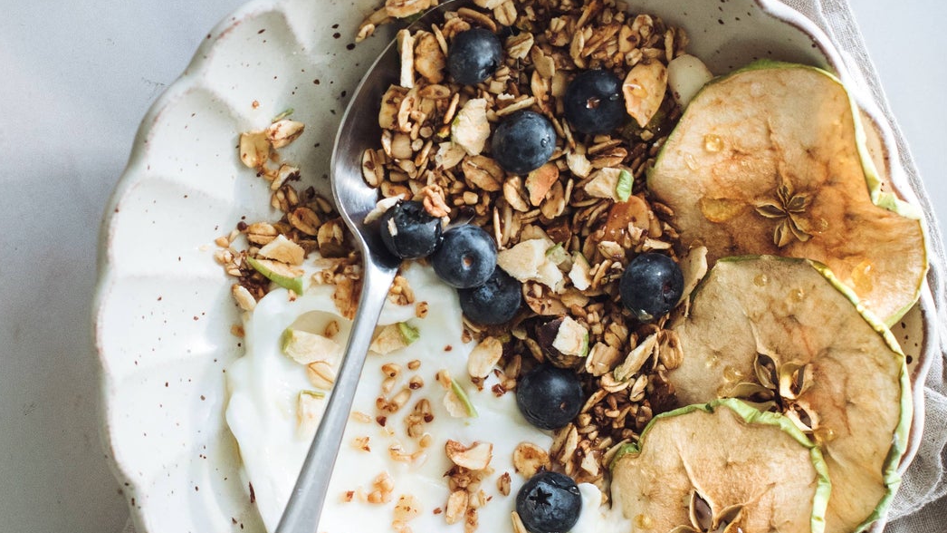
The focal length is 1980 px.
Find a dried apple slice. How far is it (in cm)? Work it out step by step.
Position in the image: (804, 373)
Endpoints: (712, 271), (895, 488)
Apparent span = sqrt((895 - 712)**2 + (488 - 271)**2) = 284 px
Actual span ~ 6.5 cm
Depth = focal length * actual span / apparent span = 1980 * 6.5 / 284 = 45.3 cm
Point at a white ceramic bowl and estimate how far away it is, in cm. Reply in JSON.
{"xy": [200, 315], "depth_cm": 46.7}
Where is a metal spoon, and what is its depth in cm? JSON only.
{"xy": [300, 517], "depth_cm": 44.3}
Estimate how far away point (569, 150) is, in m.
0.471
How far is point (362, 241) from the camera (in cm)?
46.5
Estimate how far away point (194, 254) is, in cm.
46.4
